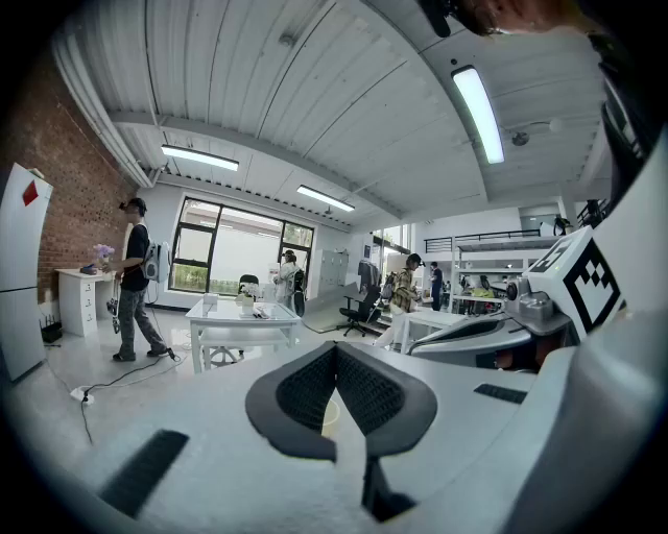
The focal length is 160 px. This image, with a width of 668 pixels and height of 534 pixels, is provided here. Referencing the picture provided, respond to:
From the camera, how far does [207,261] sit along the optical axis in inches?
123.45

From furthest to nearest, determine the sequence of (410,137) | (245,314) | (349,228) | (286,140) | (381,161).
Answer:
1. (349,228)
2. (381,161)
3. (286,140)
4. (410,137)
5. (245,314)

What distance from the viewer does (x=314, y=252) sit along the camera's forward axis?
4.435 metres

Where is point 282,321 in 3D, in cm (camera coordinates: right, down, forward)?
(-37.0, 42.3, 106.8)

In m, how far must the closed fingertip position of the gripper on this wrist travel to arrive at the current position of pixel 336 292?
4.163

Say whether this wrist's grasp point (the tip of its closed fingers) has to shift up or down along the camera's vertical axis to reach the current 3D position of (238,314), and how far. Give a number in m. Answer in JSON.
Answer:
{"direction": "down", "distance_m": 0.319}

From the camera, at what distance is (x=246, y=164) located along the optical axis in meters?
2.293

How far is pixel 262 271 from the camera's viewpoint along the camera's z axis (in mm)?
3940

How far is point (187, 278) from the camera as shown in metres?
2.859

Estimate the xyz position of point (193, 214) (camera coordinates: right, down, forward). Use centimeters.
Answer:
(-331.6, -116.4, 291.9)

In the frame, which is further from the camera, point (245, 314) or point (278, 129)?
point (278, 129)

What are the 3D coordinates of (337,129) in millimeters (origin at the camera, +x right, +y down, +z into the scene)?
(48, -1624, 1575)

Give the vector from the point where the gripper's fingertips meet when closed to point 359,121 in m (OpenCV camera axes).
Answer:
(0.286, -1.668, 1.308)

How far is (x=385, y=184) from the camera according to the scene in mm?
2603

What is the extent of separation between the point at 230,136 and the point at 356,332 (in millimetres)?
4030

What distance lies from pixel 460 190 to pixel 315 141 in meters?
2.598

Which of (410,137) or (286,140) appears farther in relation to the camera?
(286,140)

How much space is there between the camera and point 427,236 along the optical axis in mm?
5787

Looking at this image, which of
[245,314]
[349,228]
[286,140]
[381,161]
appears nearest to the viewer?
[245,314]

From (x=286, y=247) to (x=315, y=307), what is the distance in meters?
1.849

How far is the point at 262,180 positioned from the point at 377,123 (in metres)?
2.416

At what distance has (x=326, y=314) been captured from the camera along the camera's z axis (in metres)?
3.627

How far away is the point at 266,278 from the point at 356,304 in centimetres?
247.3

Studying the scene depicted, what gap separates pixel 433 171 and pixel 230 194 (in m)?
4.081

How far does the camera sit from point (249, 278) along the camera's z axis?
11.329 ft

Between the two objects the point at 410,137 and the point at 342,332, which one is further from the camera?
the point at 342,332

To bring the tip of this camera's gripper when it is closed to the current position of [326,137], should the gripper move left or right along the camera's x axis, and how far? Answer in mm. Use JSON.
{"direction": "left", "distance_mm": 105}
